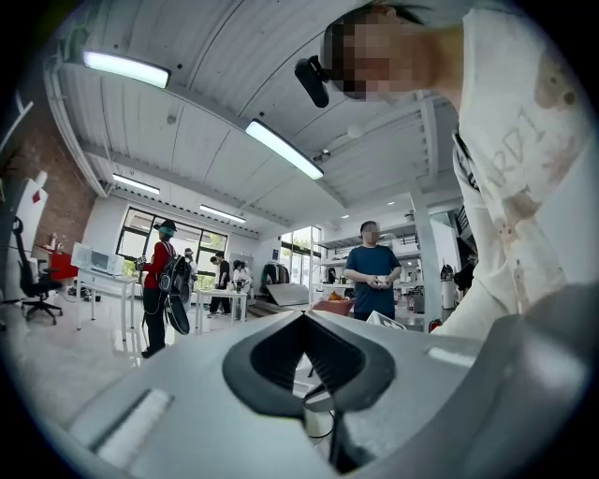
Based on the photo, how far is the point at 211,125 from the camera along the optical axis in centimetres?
140.3

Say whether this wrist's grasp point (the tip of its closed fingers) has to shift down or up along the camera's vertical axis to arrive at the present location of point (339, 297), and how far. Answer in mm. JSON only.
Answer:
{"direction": "down", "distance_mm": 604}

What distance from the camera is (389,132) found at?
1.42m

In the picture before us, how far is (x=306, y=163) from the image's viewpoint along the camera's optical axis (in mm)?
1715

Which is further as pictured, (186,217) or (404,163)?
(186,217)

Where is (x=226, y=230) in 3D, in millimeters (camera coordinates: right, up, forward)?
(-2698, 351, 4779)

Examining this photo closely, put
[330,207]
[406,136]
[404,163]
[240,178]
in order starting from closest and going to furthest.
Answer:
1. [406,136]
2. [404,163]
3. [240,178]
4. [330,207]

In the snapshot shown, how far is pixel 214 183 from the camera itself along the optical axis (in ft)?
8.59

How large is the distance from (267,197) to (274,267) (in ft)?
9.99

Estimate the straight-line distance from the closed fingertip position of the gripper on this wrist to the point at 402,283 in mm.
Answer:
2114

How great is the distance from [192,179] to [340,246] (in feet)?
11.58

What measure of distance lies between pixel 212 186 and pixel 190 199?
1159 mm

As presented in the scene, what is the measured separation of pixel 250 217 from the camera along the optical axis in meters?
4.21

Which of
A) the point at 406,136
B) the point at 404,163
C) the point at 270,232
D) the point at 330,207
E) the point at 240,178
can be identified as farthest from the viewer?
the point at 270,232

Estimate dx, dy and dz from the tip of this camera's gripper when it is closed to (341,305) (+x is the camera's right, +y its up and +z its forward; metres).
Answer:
(0.414, -0.637, 1.270)

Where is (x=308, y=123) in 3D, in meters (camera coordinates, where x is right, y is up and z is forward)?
(0.091, 1.475, 1.468)

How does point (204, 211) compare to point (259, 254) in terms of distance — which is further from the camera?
point (259, 254)

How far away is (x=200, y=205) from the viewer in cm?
281.4

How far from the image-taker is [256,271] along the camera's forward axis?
5323 millimetres

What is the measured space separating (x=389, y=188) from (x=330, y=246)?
174.7 centimetres

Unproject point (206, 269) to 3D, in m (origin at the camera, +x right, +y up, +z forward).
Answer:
(-3.283, -1.032, 4.301)

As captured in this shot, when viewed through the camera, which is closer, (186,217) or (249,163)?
(249,163)

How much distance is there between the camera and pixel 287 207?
357.6 cm

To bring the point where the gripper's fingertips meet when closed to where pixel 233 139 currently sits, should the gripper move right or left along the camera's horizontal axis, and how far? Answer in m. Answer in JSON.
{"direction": "left", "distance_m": 0.991}

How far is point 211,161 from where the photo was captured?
79.95 inches

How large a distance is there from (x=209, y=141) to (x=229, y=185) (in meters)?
1.12

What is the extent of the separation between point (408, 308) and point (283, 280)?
4.59m
